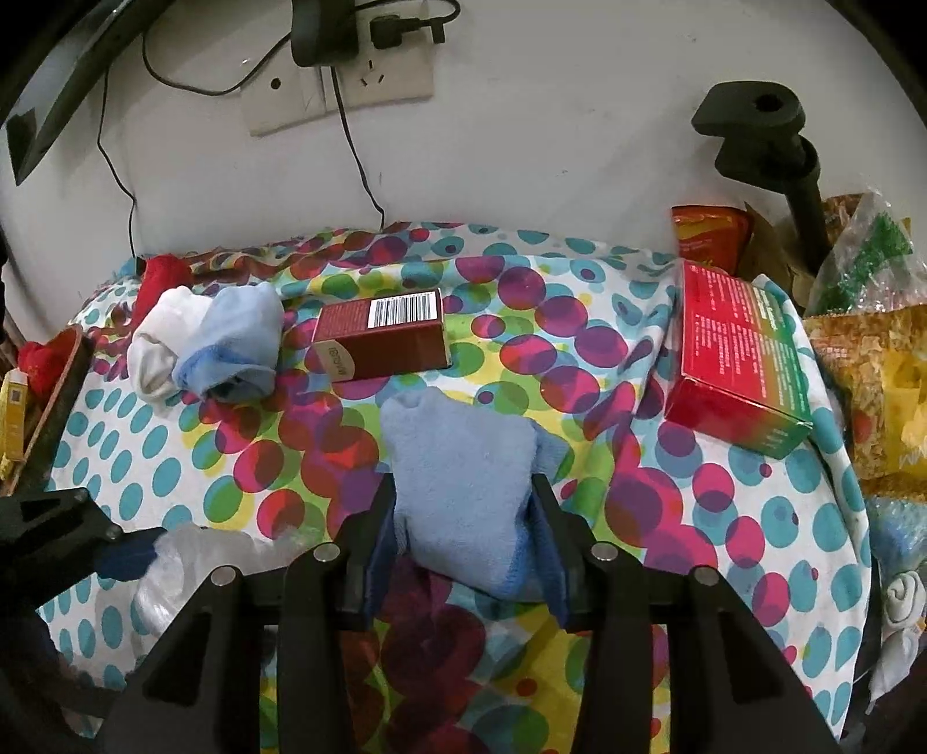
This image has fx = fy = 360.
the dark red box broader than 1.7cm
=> yes
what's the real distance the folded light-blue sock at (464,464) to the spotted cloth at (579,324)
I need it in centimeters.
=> 12.4cm
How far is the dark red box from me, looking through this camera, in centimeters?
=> 15.5cm
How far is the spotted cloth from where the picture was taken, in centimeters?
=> 18.6cm
